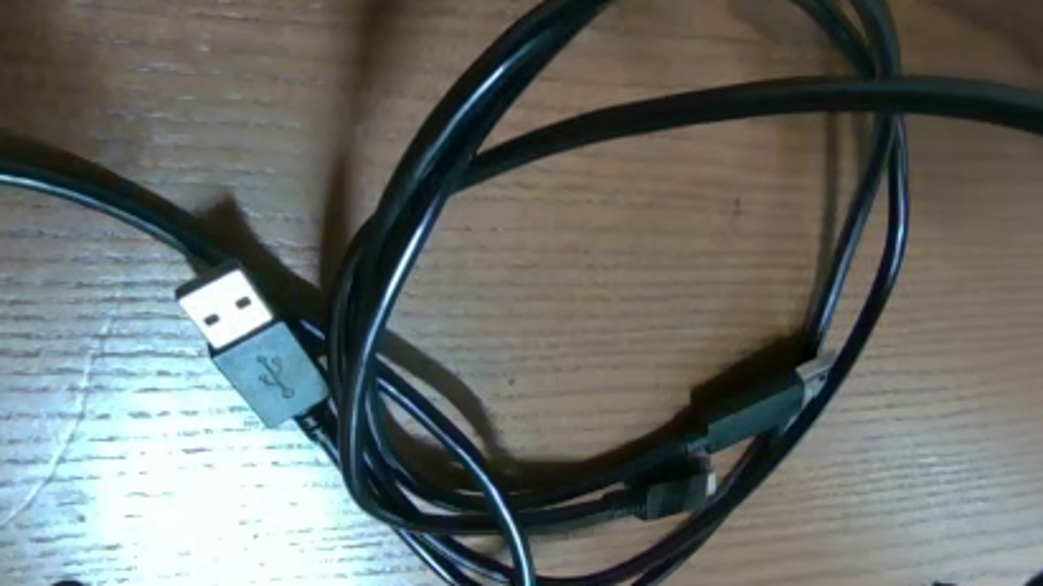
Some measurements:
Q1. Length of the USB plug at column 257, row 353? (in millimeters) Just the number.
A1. 31

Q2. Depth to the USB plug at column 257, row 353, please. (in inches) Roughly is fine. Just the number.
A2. 6

